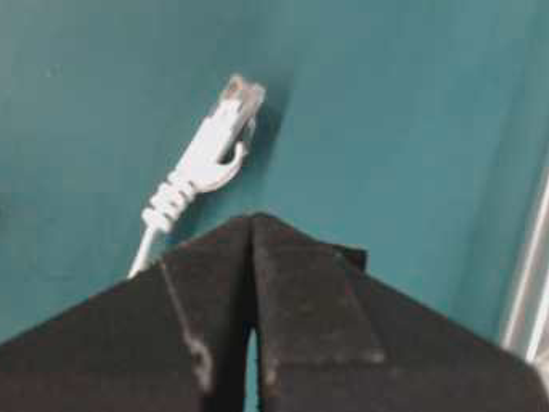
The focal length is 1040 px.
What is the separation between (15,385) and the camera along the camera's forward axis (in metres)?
0.08

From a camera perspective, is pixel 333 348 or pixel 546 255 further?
pixel 546 255

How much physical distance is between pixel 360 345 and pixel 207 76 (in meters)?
0.16

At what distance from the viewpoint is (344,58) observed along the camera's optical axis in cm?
24.5

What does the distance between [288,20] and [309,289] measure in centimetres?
14.7

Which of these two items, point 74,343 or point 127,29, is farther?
point 127,29

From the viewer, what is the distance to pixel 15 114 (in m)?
0.24

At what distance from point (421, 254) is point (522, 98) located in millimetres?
44

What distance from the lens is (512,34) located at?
0.25 metres

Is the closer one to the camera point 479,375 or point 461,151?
point 479,375

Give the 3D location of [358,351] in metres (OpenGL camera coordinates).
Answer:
(0.007, -0.013, -0.090)

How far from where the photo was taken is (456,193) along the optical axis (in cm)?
24.0

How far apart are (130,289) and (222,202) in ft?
0.42

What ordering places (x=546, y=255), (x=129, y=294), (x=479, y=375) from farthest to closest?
(x=546, y=255) > (x=129, y=294) > (x=479, y=375)

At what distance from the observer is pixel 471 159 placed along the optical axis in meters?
0.24

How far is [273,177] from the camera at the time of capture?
240 mm

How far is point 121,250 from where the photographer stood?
23.7cm

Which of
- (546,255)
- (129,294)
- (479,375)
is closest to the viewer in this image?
(479,375)

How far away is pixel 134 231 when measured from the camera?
0.779 feet

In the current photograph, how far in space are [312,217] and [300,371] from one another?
15.3 cm

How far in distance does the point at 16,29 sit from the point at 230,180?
6.2 cm

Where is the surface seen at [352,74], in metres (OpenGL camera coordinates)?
(0.018, 0.031, -0.244)

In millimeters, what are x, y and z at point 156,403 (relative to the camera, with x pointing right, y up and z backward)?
(-9, -15, -79)
